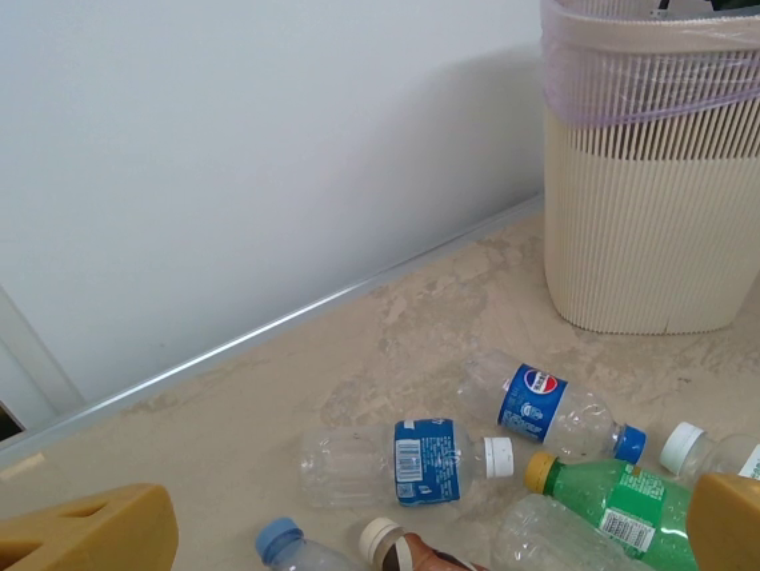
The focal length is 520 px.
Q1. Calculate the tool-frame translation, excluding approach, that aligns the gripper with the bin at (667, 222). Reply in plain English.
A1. Go 21.1 centimeters to the right and 5.6 centimeters down.

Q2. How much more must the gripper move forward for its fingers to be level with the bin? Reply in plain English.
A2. Around 37.2 centimeters forward.

